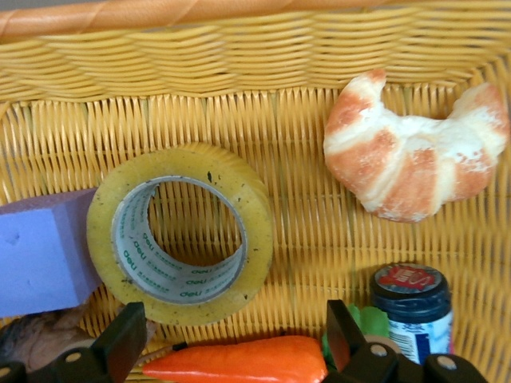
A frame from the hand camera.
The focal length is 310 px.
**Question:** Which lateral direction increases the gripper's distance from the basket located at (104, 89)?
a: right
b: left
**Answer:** a

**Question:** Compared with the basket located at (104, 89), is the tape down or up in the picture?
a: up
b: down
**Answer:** b

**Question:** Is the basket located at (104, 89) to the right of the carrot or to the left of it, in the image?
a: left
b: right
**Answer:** a

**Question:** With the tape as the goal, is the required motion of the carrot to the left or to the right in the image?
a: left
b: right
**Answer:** a

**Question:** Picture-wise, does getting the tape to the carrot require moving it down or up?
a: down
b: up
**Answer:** a

